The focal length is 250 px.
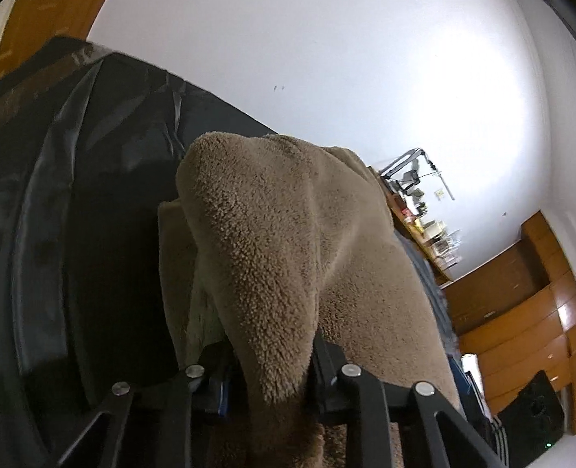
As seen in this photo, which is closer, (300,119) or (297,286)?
(297,286)

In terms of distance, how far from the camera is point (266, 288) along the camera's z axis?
8.0 cm

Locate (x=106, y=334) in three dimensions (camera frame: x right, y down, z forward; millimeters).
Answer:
(-110, 59, 111)

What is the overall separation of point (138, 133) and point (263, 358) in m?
0.252

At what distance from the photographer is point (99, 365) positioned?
0.319ft

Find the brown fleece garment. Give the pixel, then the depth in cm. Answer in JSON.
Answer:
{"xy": [289, 242], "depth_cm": 9.3}

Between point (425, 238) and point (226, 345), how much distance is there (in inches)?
99.32

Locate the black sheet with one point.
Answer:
(52,234)

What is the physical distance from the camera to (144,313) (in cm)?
13.7

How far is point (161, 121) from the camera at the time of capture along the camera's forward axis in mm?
246

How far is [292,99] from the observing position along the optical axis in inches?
53.86

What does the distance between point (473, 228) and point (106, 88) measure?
143.79 inches

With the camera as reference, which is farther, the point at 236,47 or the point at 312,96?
the point at 312,96

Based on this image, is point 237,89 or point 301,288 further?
point 237,89

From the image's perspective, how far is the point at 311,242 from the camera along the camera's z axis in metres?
0.100

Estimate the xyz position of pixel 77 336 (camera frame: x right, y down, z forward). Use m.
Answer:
(-0.123, 0.057, 0.096)

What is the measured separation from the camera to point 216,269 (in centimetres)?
8.1

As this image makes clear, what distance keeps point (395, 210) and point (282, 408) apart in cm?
179.6

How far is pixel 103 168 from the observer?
0.163m
